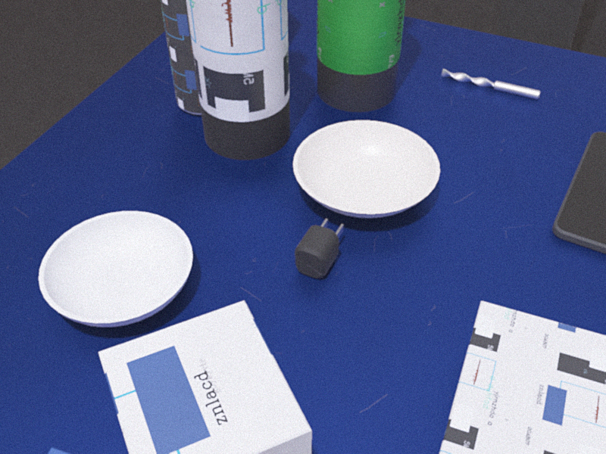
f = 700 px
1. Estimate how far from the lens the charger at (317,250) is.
about 47.8cm
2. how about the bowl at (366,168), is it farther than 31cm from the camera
yes
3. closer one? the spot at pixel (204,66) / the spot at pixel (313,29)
the spot at pixel (204,66)
